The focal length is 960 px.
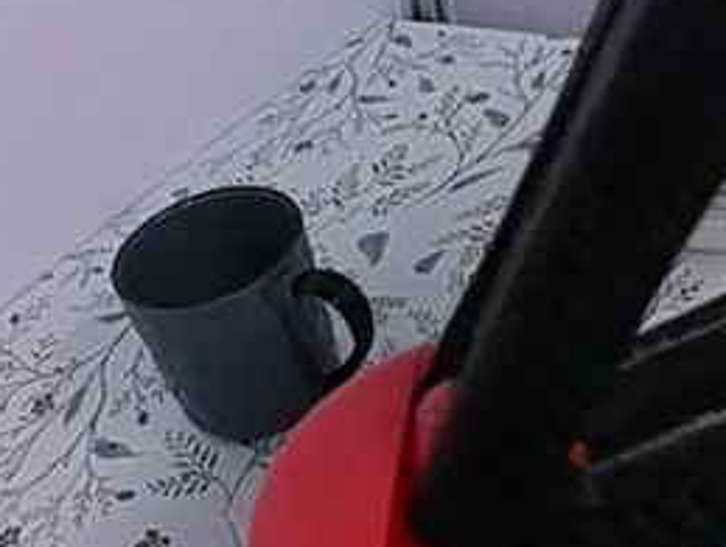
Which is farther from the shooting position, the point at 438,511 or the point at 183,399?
the point at 183,399

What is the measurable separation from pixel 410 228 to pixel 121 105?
22.3 centimetres

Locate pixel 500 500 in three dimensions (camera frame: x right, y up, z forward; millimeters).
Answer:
(11, -19, 78)

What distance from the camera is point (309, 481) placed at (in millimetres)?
88

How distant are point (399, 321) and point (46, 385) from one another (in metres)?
0.202

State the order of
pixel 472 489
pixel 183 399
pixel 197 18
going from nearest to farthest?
pixel 472 489 < pixel 183 399 < pixel 197 18

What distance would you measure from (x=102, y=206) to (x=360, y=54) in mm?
251

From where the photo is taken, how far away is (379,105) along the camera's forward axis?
0.682 meters

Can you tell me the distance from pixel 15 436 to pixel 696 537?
1.550 ft

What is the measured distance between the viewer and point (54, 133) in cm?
59.0

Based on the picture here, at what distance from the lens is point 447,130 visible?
0.634 meters

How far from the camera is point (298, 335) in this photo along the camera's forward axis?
418 mm

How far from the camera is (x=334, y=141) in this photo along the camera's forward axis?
0.653 metres

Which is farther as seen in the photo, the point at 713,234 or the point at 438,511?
the point at 713,234

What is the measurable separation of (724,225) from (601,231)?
434 millimetres

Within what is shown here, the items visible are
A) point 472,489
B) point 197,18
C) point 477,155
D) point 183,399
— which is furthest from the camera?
point 197,18

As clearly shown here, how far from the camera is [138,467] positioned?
0.450 m

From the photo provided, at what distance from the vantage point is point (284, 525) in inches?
3.35

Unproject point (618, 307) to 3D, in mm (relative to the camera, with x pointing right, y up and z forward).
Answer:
(19, -3, 68)

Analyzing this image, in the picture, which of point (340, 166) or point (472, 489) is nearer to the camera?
point (472, 489)

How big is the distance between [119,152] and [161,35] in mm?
84

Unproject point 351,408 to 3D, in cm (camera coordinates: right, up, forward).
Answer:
(-0.1, -1.3, 9.6)

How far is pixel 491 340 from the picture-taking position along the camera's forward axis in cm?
7.4
